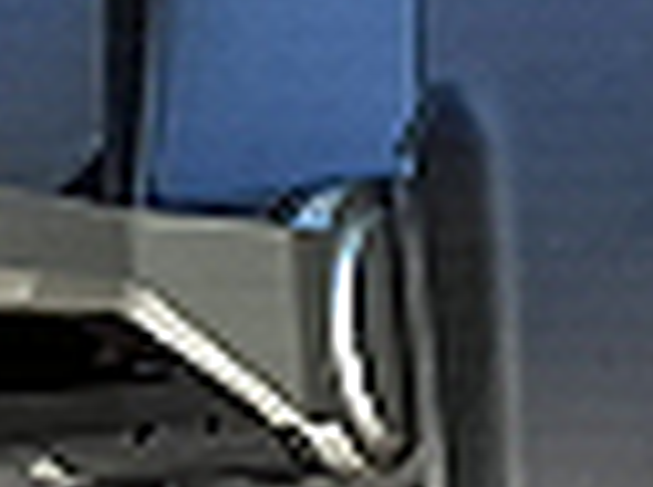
From this vantage point, how far off is the spot at pixel (x=357, y=212)? Answer in cm. Return JSON.

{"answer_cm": 37.3}

I'm trying to figure out how much farther back the spot at pixel (x=637, y=243) is than the spot at pixel (x=57, y=284). Any idea? Answer in cm. Return JSON.

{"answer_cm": 11.7}

For this image, determine the depth of the spot at pixel (x=409, y=284). Answer in cm. Return JSON.

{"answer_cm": 38.4}

